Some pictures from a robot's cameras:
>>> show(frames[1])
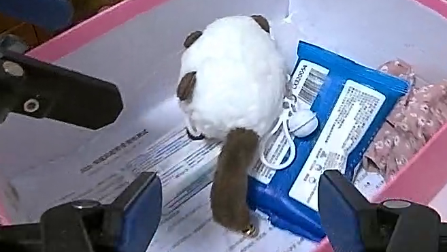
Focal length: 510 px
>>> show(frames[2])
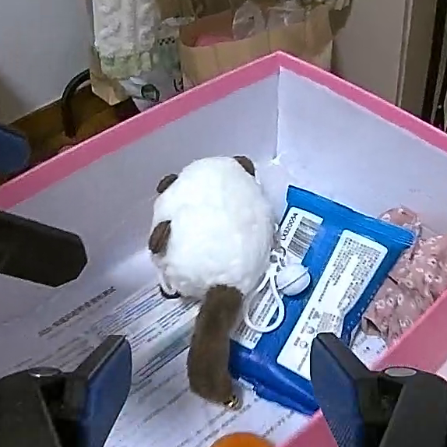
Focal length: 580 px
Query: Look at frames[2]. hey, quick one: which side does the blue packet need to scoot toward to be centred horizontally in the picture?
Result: left
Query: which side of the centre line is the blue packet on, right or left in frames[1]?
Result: right
